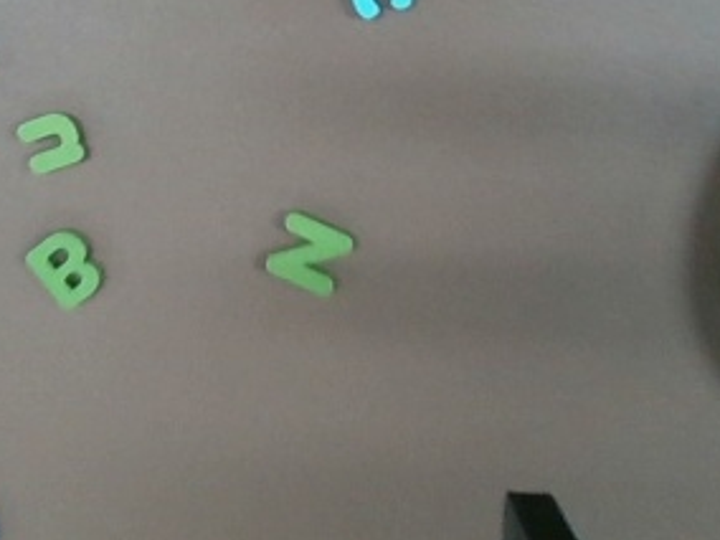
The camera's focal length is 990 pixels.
(1) Measure the straight-line distance from point (493, 201) to point (49, 216). Answer in centimeters. Tell me briefly.
Solution: Straight line: 19.8cm.
(2) closer one? point (280, 117) / point (657, 526)
Answer in a sentence.
Solution: It's point (280, 117).
(3) Range to point (673, 133), in centimeters? Tell me briefly.
Solution: Somewhere near 44.9cm.
(4) What's the z-distance of point (49, 216) from the camera, in centimeters? Answer in a sentence.
Solution: The depth is 42.5cm.
(5) Camera distance of point (493, 201), in centimeters? Tell me briefly.
Solution: 44.7cm from the camera.
(6) Based on this photo, what's the distance between point (624, 376) and point (657, 526), in centimeters? Tell me briefly.
Solution: About 7.7cm apart.
(7) Give me the depth of point (429, 485). Answer in centimeters. Tell me briefly.
Solution: Around 47.5cm.
